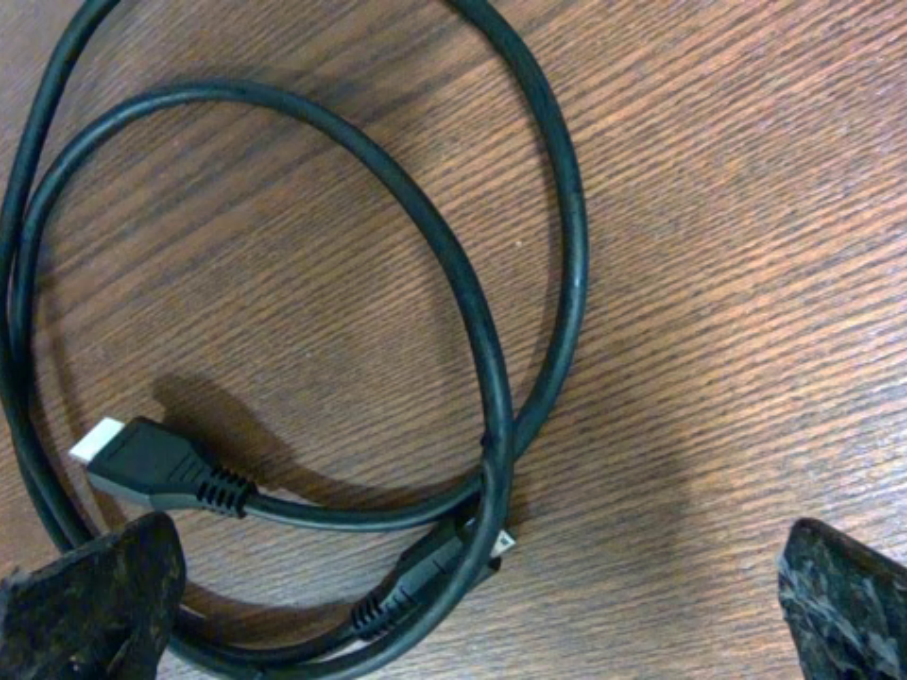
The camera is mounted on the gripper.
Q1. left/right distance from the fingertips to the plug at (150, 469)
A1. left 0.089 meters

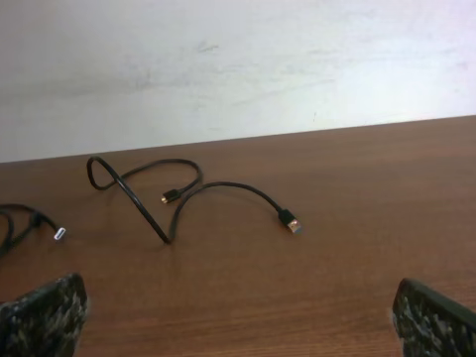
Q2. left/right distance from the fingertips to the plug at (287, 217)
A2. right 0.048 meters

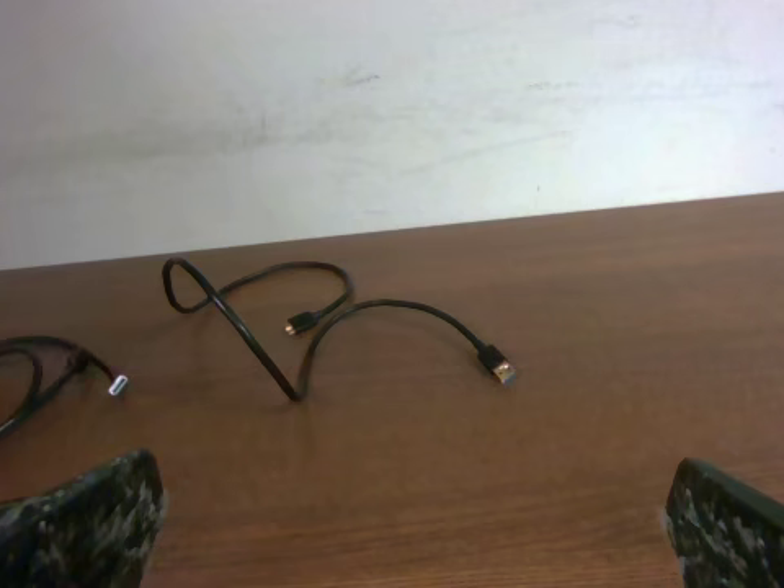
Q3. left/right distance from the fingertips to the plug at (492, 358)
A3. right 0.048 meters

